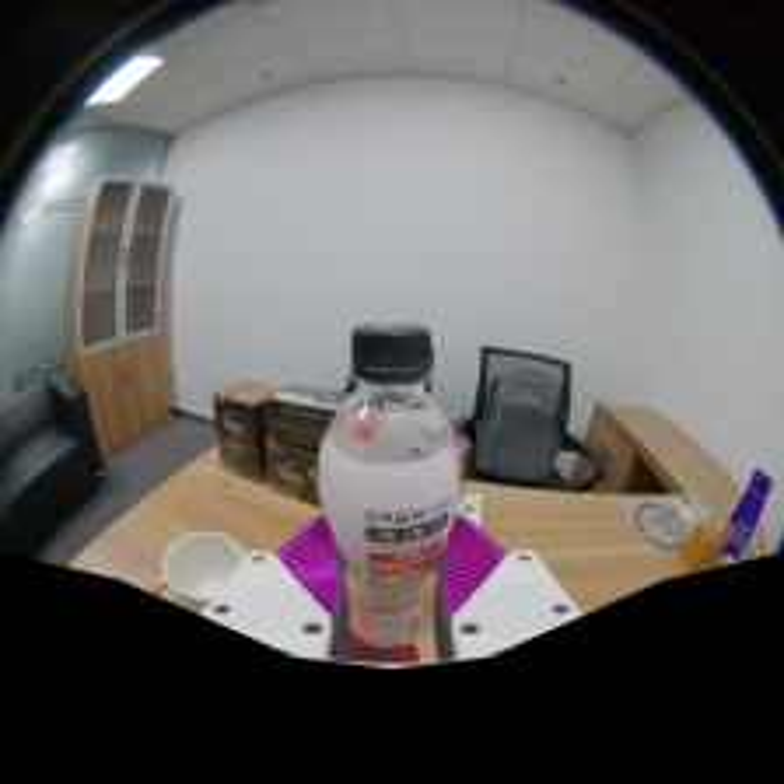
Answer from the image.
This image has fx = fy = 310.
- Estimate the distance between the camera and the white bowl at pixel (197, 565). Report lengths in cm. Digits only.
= 23.4
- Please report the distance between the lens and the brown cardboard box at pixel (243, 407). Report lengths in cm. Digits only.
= 42.9
